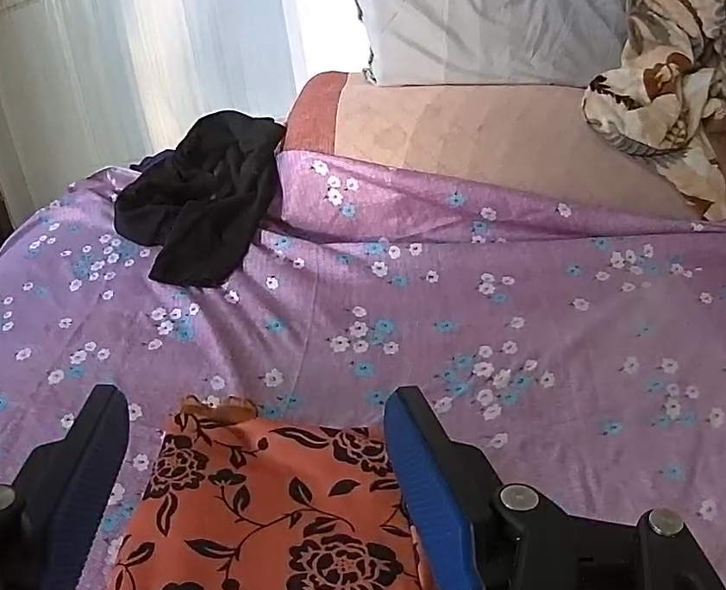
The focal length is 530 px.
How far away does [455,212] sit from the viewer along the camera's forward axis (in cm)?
78.2

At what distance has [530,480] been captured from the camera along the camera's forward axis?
446mm

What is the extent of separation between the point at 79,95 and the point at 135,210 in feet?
1.881

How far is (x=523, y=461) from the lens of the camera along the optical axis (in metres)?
0.466

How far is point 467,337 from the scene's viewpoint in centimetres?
61.7

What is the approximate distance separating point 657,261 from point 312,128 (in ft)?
1.921

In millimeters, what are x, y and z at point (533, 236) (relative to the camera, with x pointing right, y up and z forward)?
(258, 81, 765)

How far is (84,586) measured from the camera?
34.2 centimetres

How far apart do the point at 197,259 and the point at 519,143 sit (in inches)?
20.31

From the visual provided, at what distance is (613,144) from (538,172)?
0.137 metres

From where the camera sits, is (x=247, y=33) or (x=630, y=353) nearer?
(x=630, y=353)

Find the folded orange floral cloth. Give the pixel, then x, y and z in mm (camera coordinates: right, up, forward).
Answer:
(268, 575), at (-56, -194, 326)

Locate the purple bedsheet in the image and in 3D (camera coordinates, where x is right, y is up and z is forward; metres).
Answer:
(544, 377), at (0.201, -0.091, 0.555)

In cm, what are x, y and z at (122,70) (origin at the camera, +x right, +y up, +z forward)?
(-52.8, 50.9, 103.0)

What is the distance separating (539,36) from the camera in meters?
0.796

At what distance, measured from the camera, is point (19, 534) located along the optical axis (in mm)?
65

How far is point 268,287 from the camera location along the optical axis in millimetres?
714

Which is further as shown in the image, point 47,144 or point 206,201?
point 47,144

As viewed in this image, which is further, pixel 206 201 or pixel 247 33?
pixel 247 33
